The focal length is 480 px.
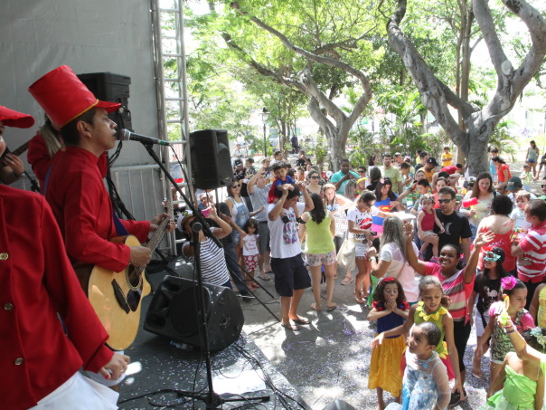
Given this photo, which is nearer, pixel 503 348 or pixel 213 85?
pixel 503 348

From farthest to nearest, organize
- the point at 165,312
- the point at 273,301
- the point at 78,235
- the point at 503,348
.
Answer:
the point at 273,301 → the point at 165,312 → the point at 503,348 → the point at 78,235

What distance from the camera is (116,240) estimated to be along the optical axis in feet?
9.79

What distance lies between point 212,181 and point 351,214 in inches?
98.4

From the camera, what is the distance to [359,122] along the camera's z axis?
27.2 meters

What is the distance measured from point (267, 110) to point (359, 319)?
21375 millimetres

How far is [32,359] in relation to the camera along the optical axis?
176 cm

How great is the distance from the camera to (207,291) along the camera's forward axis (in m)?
4.16

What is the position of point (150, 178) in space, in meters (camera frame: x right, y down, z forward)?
(-1.60, -0.35, 6.50)

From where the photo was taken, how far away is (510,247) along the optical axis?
469 cm

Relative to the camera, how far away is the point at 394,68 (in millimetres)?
19359

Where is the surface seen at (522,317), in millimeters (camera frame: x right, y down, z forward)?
(1987, 894, 3636)

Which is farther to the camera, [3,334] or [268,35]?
[268,35]

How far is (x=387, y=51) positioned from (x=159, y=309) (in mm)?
17502

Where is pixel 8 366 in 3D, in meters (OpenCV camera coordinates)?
(-0.88, 0.54, 1.71)

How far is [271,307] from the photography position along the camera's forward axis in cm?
690

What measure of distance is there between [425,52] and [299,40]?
5.95 m

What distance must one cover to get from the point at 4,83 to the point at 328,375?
15.2ft

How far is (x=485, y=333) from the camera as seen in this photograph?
163 inches

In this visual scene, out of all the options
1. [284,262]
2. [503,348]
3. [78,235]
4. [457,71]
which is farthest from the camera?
[457,71]

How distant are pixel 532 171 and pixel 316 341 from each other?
13.9 metres

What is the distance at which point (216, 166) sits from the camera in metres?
4.51

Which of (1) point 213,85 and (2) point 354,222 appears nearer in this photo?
(2) point 354,222
